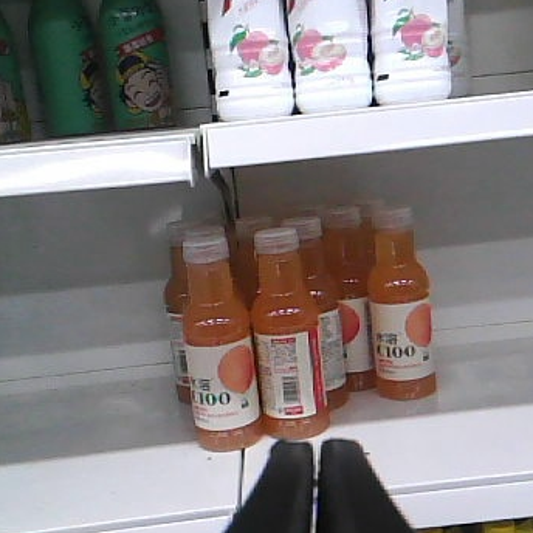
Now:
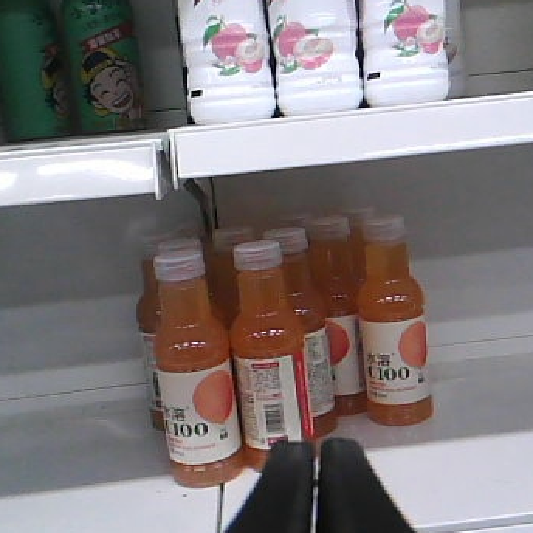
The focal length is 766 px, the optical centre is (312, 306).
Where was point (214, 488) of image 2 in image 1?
[236, 453]
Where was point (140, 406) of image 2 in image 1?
[167, 383]
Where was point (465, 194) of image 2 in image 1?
[469, 187]
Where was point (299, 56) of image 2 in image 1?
[316, 60]
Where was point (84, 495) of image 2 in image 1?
[118, 458]
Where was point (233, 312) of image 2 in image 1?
[253, 293]
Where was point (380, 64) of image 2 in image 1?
[388, 67]
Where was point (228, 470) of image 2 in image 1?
[249, 436]
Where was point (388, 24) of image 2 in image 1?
[395, 31]
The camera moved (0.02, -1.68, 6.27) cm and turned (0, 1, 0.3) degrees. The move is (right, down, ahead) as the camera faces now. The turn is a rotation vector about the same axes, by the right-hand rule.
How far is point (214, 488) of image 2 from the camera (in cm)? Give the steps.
In image 1: (236, 453)
Lens distortion: small
Corrected for the turn = (236, 453) rotated by (0, -1, -0.3) degrees = (223, 454)
Disparity in y = 454 - 488 = -34 px
Pixels from centre = 454 - 306 = 148 px
Depth = (focal length * move down - pixels from centre * move ahead) / disparity = (766 * (-1.68) - 148 * 6.27) / (-34) = (-1286.88 - 927.96) / (-34) = -2214.84 / (-34) = 65.1 cm
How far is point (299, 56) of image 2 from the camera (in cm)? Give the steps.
In image 1: (316, 60)
Lens distortion: small
Corrected for the turn = (316, 60) rotated by (0, -1, -0.3) degrees = (301, 60)
Disparity in y = 60 - 56 = 4 px, too small to triangulate
Depth by eye: about 54.5 cm
